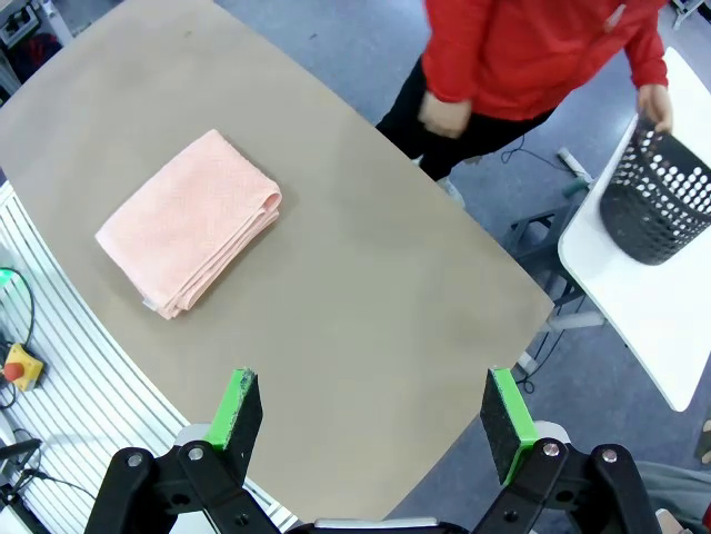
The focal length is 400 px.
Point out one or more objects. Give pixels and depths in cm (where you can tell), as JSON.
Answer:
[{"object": "basket", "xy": [658, 205]}, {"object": "towel", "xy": [190, 234], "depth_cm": 59.3}]

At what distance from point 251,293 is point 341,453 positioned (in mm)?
302

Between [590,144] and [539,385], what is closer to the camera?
[539,385]

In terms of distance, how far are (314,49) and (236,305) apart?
1597mm

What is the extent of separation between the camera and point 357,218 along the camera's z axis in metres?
0.694

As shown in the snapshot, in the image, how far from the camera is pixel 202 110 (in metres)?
0.688

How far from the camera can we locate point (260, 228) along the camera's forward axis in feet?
2.088

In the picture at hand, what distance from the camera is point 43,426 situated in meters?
0.658

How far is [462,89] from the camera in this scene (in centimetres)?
64.1

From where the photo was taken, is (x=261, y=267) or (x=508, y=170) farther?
(x=508, y=170)

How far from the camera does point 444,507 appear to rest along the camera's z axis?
4.976 ft

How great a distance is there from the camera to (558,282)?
1.678 metres

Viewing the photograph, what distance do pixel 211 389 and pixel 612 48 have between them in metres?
0.901

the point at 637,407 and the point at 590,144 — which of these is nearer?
the point at 637,407

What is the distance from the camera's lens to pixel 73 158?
63.2cm

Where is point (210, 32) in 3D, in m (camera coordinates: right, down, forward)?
(-0.315, -0.520, 0.723)

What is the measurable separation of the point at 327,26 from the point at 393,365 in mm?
1829

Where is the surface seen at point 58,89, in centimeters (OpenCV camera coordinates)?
(-66.0, -40.8, 64.8)
